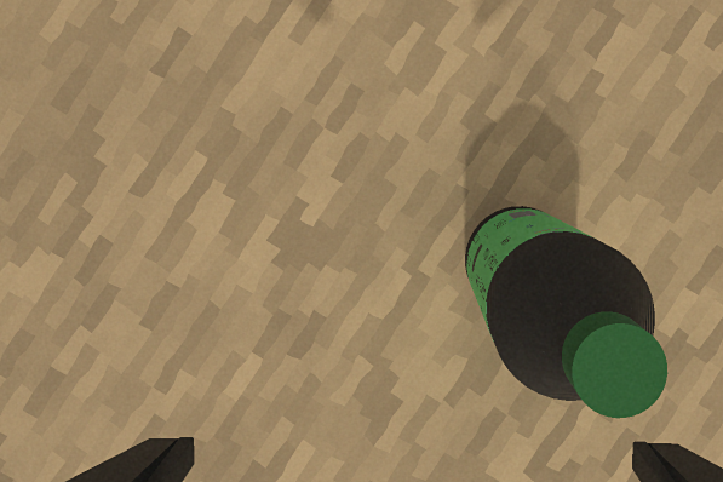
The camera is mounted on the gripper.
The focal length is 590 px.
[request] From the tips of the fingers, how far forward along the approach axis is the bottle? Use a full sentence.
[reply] The approach depth from the fingertips to the bottle is about 10.8 centimetres.
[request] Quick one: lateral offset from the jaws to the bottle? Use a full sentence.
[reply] Laterally, the bottle lies away from the gripper tips by 5.3 centimetres right.
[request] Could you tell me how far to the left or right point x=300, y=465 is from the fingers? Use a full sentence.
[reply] To be in line with point x=300, y=465, the fingertips should slide 7.2 centimetres left.
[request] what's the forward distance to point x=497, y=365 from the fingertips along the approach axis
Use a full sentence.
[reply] Moving straight along its axis, the tool tip reaches the level of point x=497, y=365 after 26.0 centimetres.
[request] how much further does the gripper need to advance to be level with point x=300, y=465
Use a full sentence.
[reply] Along the gripper's pointing direction, point x=300, y=465 lies ahead of the fingertips by 25.8 centimetres.
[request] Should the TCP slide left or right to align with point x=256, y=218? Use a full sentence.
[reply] In this image, point x=256, y=218 sits on the gripper's left.
